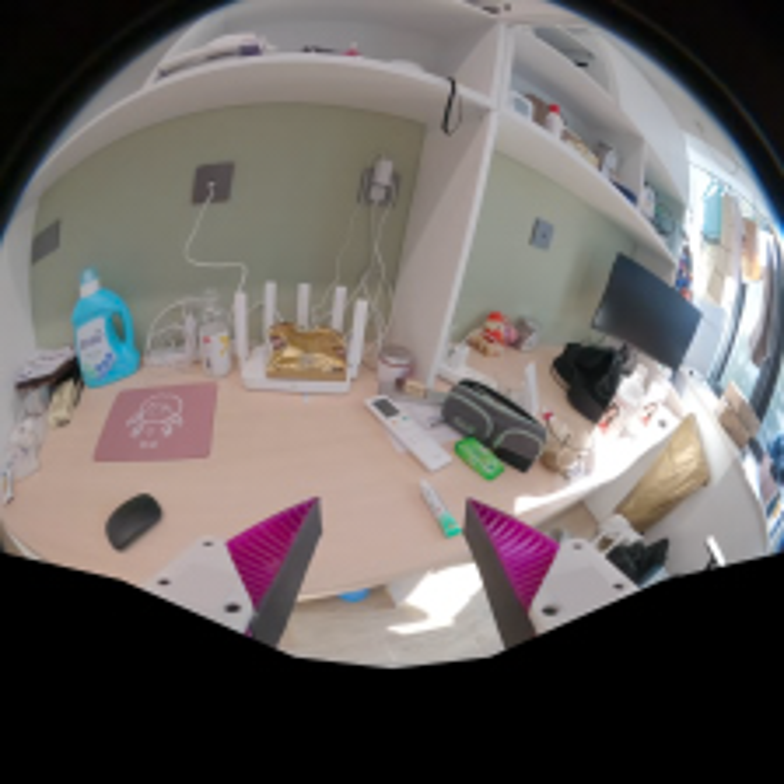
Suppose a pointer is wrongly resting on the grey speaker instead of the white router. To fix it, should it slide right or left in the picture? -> Left.
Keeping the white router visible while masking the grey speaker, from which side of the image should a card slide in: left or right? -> Right.
